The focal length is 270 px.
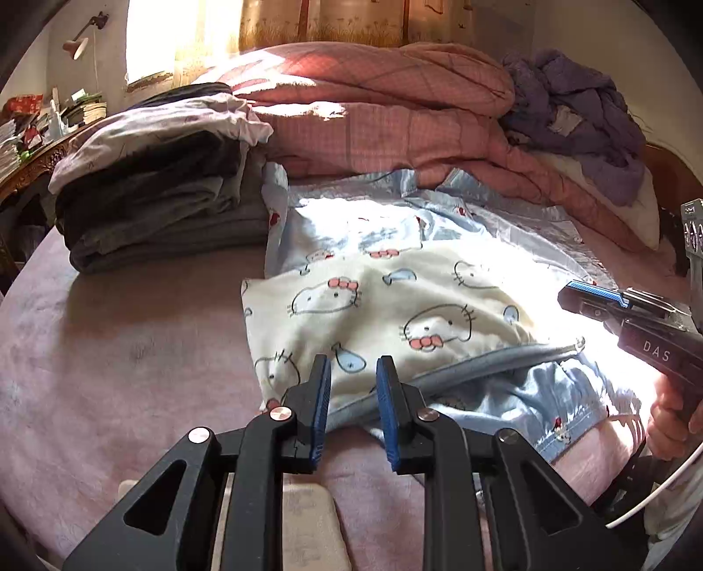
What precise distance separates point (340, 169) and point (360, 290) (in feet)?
1.014

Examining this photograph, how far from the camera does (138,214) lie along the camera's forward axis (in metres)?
0.216

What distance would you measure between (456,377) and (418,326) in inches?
1.76

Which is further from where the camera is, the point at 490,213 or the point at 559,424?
the point at 490,213

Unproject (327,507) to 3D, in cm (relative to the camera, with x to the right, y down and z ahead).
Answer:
(-1.3, 12.2, 11.8)

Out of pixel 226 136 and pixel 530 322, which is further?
pixel 226 136

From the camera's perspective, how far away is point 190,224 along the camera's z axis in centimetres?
25.9

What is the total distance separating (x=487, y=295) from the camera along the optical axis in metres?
0.204

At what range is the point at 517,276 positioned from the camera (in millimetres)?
228

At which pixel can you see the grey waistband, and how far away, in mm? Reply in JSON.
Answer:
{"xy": [462, 364], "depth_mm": 168}

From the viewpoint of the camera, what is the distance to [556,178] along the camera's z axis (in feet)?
1.449

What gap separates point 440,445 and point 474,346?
0.128 meters

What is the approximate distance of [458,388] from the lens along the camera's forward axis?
0.173 metres

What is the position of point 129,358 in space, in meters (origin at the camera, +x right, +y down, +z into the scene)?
(-0.190, 0.057, 0.170)

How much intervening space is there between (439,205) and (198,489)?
418 mm

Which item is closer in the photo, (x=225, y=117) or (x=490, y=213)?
(x=225, y=117)

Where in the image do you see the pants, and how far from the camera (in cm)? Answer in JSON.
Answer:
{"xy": [395, 302], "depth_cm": 19.1}

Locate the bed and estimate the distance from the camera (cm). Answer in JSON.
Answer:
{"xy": [131, 351], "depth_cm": 17.5}

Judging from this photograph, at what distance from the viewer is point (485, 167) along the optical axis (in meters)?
0.459

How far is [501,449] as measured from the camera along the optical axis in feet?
0.192
